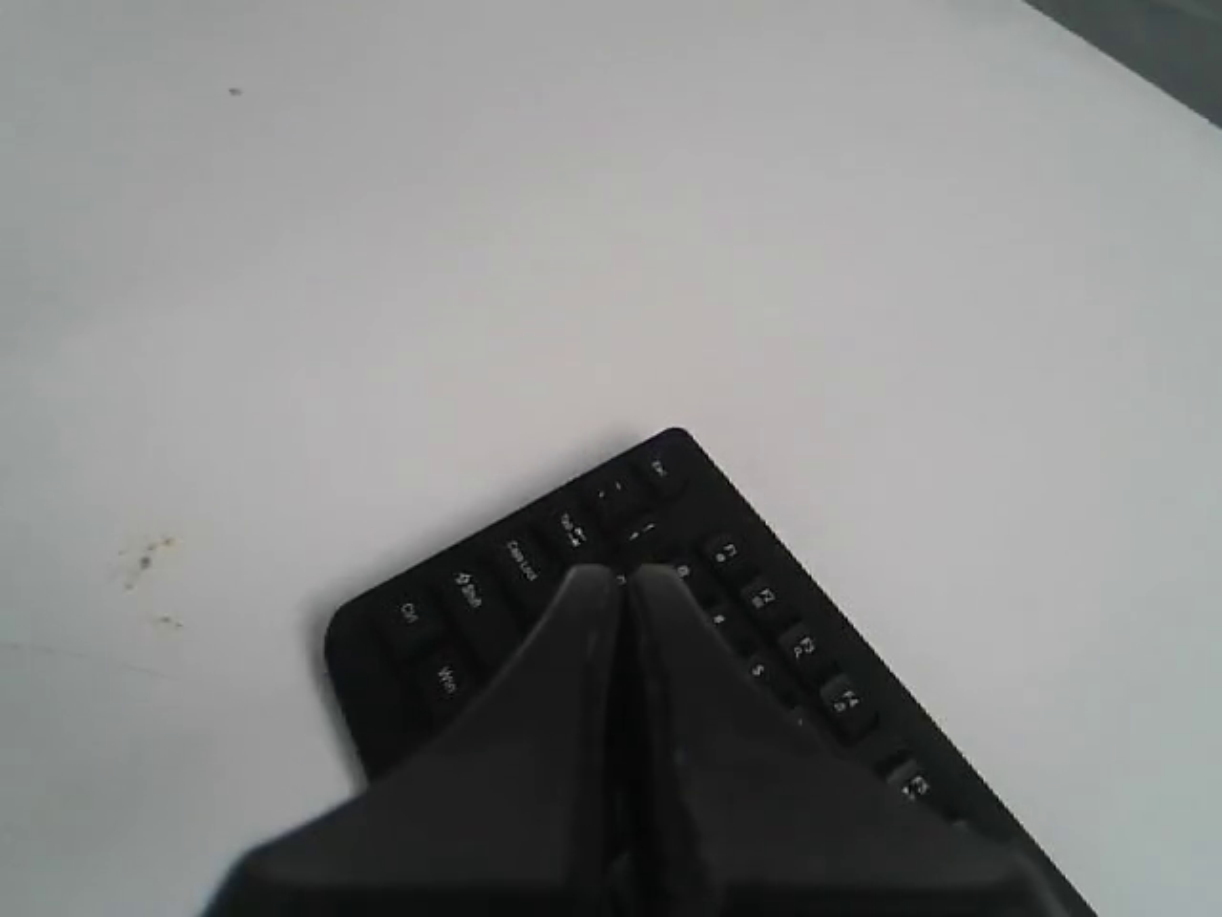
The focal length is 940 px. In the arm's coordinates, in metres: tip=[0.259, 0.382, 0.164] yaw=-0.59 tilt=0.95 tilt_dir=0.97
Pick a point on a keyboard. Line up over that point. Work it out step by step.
Keyboard: at (459, 598)
Going straight down, the gripper lands at: (586, 887)
Offset right in the image ≈ -0.042 m
Offset up in the image ≈ 0.078 m
Image right, in the arm's axes = (cos(yaw), sin(yaw)) = (cos(-0.59), sin(-0.59)) = (0.831, -0.556)
Image up, in the arm's axes = (-sin(yaw), cos(yaw)) = (0.556, 0.831)
Move = offset right × image right + offset up × image up = -0.042 × (0.831, -0.556) + 0.078 × (0.556, 0.831) = (0.008, 0.088) m
Target = tip + move = (0.259, 0.382) + (0.008, 0.088) = (0.267, 0.470) m
Distance to move = √(0.008² + 0.088²) = 0.088 m
Lined up already (within 0.02 m)? 0.088 ≥ 0.02, so no
